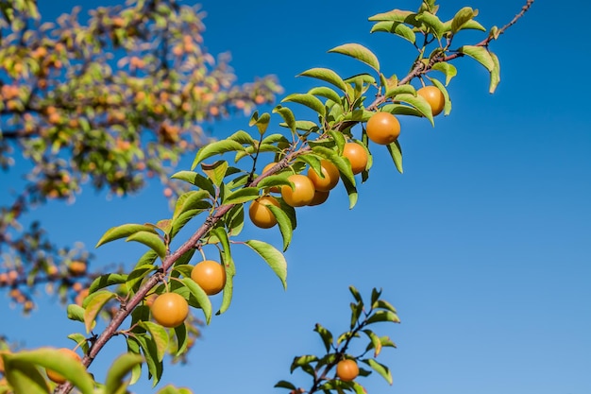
Going straight from the sunlit leaf seen at (271, 258) to the green leaf seen at (123, 232) covers 13.9 centimeters.
The range from the camera to the green leaf seen at (123, 232) is 73.2 centimeters.
Seen from the camera, the sunlit leaf seen at (271, 258) lies at a depth of 79.6 centimeters.
The camera sees the surface at (464, 23) at a depth of 82.8 centimeters.
The camera sees the ripe yellow fruit seen at (170, 309) at a depth of 72.9 centimeters.
The surface at (439, 108) appears at a camera distance of 85.9 centimeters.
